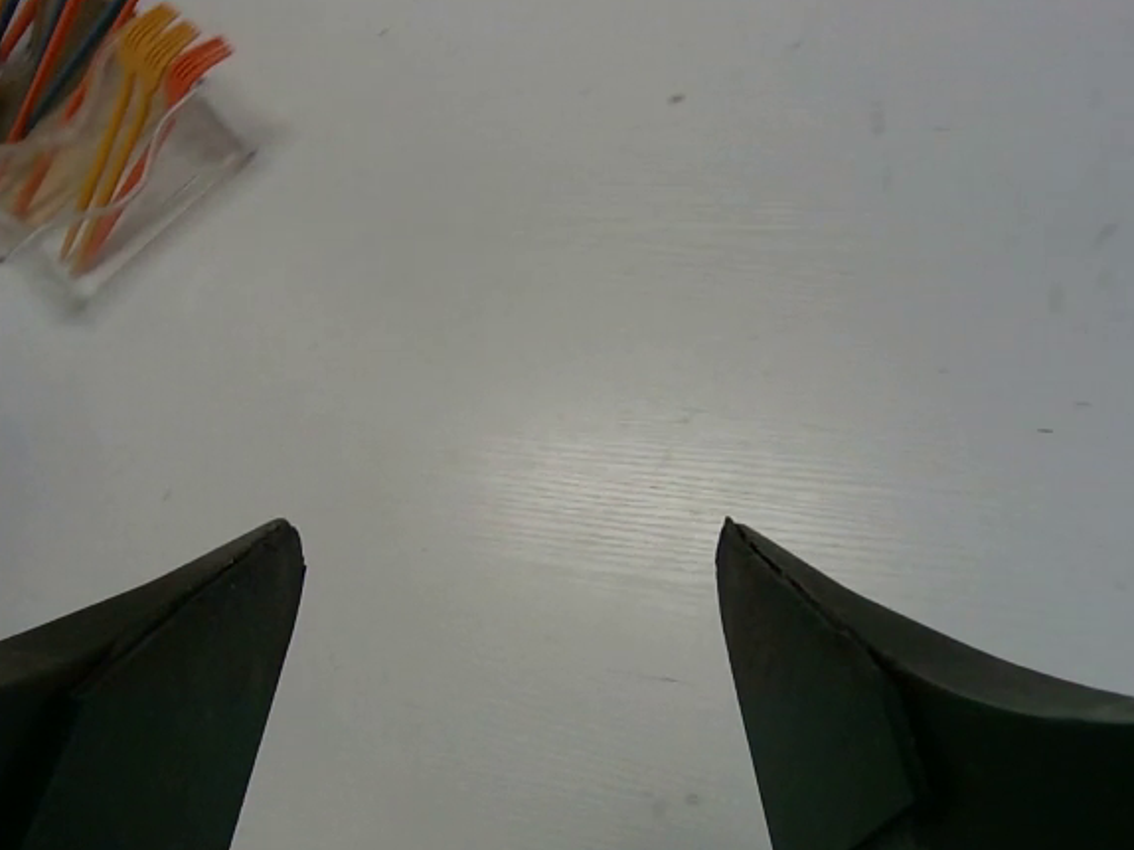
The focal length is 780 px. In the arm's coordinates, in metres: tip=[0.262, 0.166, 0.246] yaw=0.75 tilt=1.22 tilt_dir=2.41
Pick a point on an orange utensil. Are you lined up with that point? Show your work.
Orange utensil: at (208, 54)
Where the gripper would land if it went straight down: (639, 644)
Error right in the image ≈ -0.232 m
Error up in the image ≈ 0.331 m
Image right, in the arm's axes = (cos(yaw), sin(yaw)) = (cos(0.75), sin(0.75)) = (0.732, 0.682)
Image up, in the arm's axes = (-sin(yaw), cos(yaw)) = (-0.682, 0.732)
Move = error right × image right + error up × image up = -0.232 × (0.732, 0.682) + 0.331 × (-0.682, 0.732) = (-0.396, 0.084) m
Target = tip + move = (0.262, 0.166) + (-0.396, 0.084) = (-0.134, 0.250) m
Distance to move = √((-0.396)² + 0.084²) = 0.405 m
Lined up (within 0.02 m)? 0.405 ≥ 0.02, so no
